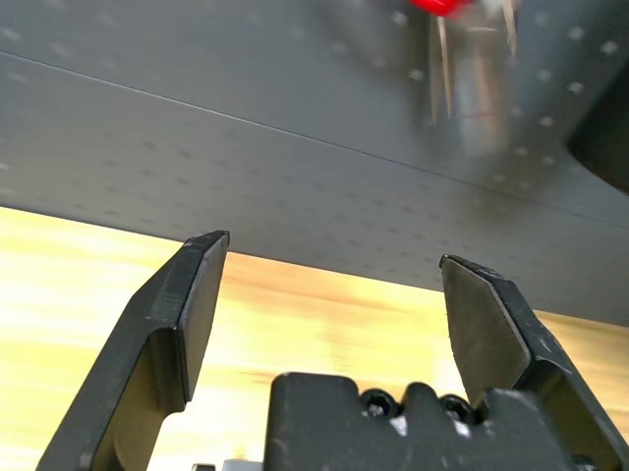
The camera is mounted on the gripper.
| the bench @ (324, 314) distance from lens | 31.3 centimeters |
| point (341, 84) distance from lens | 22.3 centimeters |
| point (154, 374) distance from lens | 7.7 centimeters |
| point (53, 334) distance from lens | 25.2 centimeters |
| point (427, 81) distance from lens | 22.4 centimeters |
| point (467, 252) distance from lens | 33.6 centimeters |
